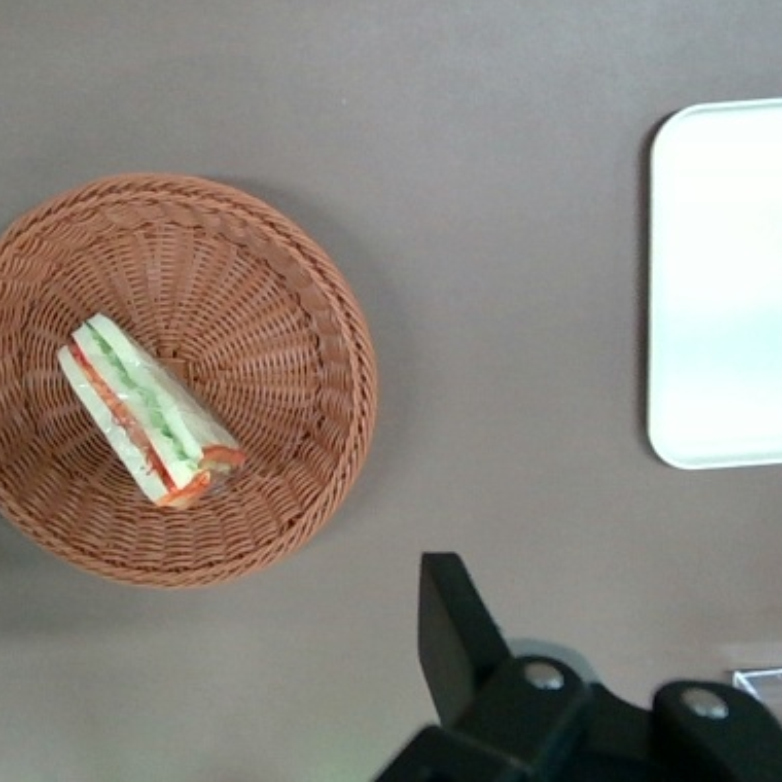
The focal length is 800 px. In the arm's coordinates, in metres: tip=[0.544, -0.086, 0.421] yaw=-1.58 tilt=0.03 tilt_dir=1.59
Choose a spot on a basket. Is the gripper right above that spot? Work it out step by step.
Basket: at (287, 289)
Where the gripper would land: (288, 278)
Error right in the image: about -0.001 m
Error up in the image: about -0.009 m
Image right, in the arm's axes = (cos(yaw), sin(yaw)) = (cos(-1.58), sin(-1.58)) = (-0.009, -1.000)
Image up, in the arm's axes = (-sin(yaw), cos(yaw)) = (1.000, -0.009)
Move = error right * image right + error up * image up = -0.001 * (-0.009, -1.000) + (-0.009) * (1.000, -0.009) = (-0.009, 0.001) m
New position = tip + move = (0.544, -0.086) + (-0.009, 0.001) = (0.535, -0.085) m
Distance to move = sqrt((-0.009)^2 + 0.001^2) = 0.009 m
Lined up (within 0.02 m)? 0.009 < 0.02, so yes
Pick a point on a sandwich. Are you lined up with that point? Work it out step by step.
Sandwich: at (145, 410)
Where the gripper would land: (288, 278)
Error right in the image: about -0.089 m
Error up in the image: about -0.074 m
Image right, in the arm's axes = (cos(yaw), sin(yaw)) = (cos(-1.58), sin(-1.58)) = (-0.009, -1.000)
Image up, in the arm's axes = (-sin(yaw), cos(yaw)) = (1.000, -0.009)
Move = error right * image right + error up * image up = -0.089 * (-0.009, -1.000) + (-0.074) * (1.000, -0.009) = (-0.073, 0.090) m
New position = tip + move = (0.544, -0.086) + (-0.073, 0.090) = (0.471, 0.004) m
Distance to move = sqrt((-0.073)^2 + 0.090^2) = 0.116 m
Lined up (within 0.02 m)? 0.116 >= 0.02, so no
